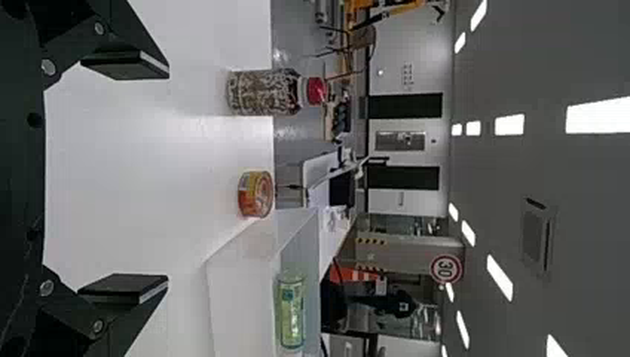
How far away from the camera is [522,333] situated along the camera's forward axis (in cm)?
411.6

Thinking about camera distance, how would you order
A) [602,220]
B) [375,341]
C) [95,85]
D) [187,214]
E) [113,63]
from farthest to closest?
[602,220], [375,341], [187,214], [95,85], [113,63]

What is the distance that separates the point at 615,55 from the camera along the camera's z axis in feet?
8.555

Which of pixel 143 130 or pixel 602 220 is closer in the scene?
pixel 143 130

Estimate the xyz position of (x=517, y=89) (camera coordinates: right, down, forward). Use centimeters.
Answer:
(283.8, -122.7, 447.4)

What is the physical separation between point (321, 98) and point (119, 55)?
0.339m

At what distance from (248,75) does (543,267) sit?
4.288 meters

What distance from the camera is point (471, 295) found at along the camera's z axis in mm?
6476

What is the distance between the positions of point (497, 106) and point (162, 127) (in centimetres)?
598.1

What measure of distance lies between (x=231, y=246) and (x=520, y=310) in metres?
4.939

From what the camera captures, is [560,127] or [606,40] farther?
[560,127]

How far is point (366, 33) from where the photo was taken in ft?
13.546

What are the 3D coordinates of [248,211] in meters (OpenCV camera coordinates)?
(-0.103, 0.054, 0.499)

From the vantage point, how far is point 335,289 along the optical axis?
6.153 ft

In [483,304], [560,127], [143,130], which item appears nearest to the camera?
[143,130]

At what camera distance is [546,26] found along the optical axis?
148.26 inches

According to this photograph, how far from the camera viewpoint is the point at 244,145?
0.511m

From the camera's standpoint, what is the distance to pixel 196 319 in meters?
0.393

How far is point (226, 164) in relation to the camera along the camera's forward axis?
1.500 feet

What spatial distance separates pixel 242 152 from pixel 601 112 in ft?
10.993

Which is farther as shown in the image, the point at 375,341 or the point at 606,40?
the point at 606,40

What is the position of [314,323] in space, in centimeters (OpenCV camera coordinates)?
(-0.2, 30.8, 67.5)

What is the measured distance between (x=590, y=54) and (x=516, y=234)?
8.003ft
